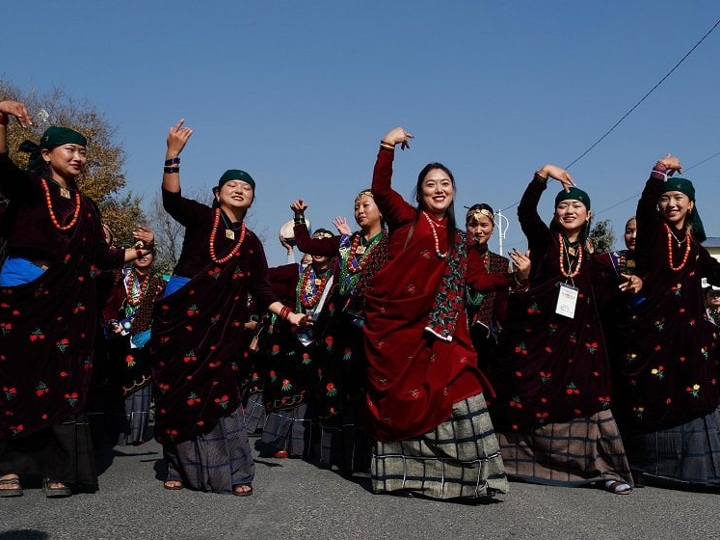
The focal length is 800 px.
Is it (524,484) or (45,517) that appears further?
(524,484)

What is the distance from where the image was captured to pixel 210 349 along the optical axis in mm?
5319

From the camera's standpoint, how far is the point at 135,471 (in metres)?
6.01

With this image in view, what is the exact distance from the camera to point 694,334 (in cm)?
591

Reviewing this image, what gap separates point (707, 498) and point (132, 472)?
408 centimetres

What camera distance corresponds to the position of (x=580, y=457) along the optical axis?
18.8 ft

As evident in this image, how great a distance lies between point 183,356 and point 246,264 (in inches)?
30.6

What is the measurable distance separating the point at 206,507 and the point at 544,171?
10.4ft

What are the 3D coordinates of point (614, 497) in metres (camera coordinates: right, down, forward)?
(1.71, 1.52, 5.37)

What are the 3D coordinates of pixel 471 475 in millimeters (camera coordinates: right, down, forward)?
(686, 1262, 4896)

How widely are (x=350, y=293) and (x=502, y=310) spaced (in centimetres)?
120

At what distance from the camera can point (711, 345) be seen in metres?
6.03

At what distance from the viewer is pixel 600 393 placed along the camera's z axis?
5809mm

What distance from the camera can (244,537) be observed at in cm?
390

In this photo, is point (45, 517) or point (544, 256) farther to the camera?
point (544, 256)

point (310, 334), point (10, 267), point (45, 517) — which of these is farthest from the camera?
point (310, 334)

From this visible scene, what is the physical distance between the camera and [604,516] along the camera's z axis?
4.65 meters

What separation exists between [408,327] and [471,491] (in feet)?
3.53

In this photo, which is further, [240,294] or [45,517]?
[240,294]

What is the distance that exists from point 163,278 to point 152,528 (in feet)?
14.1

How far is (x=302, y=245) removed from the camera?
7218 millimetres

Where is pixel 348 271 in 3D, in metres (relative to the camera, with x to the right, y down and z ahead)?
(-0.09, 0.01, 6.27)

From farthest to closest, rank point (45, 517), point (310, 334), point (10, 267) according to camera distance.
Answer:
1. point (310, 334)
2. point (10, 267)
3. point (45, 517)
